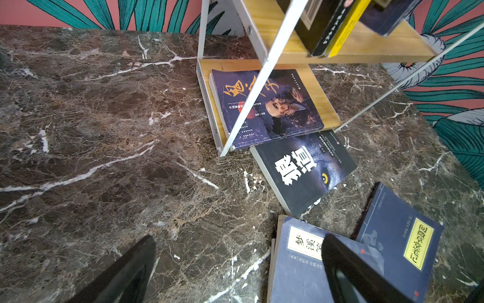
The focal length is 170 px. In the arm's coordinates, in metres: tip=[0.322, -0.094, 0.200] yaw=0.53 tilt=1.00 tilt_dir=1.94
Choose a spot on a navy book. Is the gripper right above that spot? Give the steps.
Navy book: pixel (283, 115)
Where the gripper would land: (204, 247)
Error right in the picture ≈ 0.130 m
Error up in the picture ≈ 0.214 m
Picture right, in the arm's axes = (cos(yaw), sin(yaw)) = (cos(0.53), sin(0.53)) = (0.863, 0.506)
Picture up, in the arm's axes = (-sin(yaw), cos(yaw)) = (-0.506, 0.863)
Move = error right × picture right + error up × picture up = 0.130 × (0.863, 0.506) + 0.214 × (-0.506, 0.863) = (0.004, 0.250) m
New position = tip + move = (0.322, -0.094) + (0.004, 0.250) = (0.326, 0.156) m
Length of the move = √(0.004² + 0.250²) = 0.250 m
Lined up (within 0.02 m)? 0.250 ≥ 0.02, so no
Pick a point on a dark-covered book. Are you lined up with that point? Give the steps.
Dark-covered book: pixel (305, 164)
Where the gripper would land: (204, 247)
Error right in the picture ≈ 0.189 m
Error up in the picture ≈ 0.136 m
Picture right, in the arm's axes = (cos(yaw), sin(yaw)) = (cos(0.53), sin(0.53)) = (0.863, 0.506)
Picture up, in the arm's axes = (-sin(yaw), cos(yaw)) = (-0.506, 0.863)
Move = error right × picture right + error up × picture up = 0.189 × (0.863, 0.506) + 0.136 × (-0.506, 0.863) = (0.094, 0.213) m
New position = tip + move = (0.322, -0.094) + (0.094, 0.213) = (0.416, 0.119) m
Length of the move = √(0.094² + 0.213²) = 0.233 m
Lined up (within 0.02 m)? 0.233 ≥ 0.02, so no
